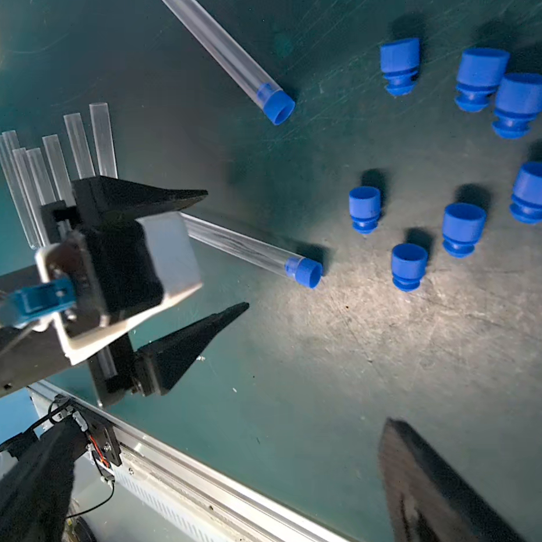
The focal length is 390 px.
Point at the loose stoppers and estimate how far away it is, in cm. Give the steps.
Position in the image: (463, 229)
Opposite edges: (457, 257), (467, 203)
Apparent size = √((467 − 457)² + (257 − 203)²) = 55 px
True size ≈ 2.3 cm
Depth = focal length × true size ÷ apparent size = 390 × 2.3 ÷ 55 = 16.3 cm
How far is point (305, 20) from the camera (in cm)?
20.1
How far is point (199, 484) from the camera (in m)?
0.434
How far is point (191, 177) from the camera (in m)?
0.295
